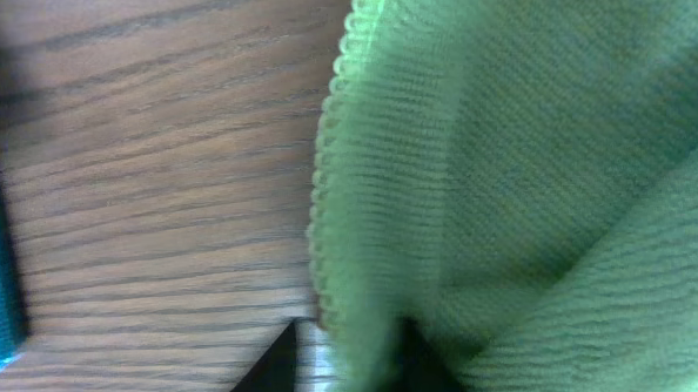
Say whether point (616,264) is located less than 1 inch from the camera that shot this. no
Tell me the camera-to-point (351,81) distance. about 3.6 inches
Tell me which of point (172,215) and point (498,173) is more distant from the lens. point (172,215)
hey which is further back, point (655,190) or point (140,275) point (140,275)
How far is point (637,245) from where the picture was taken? about 3.1 inches
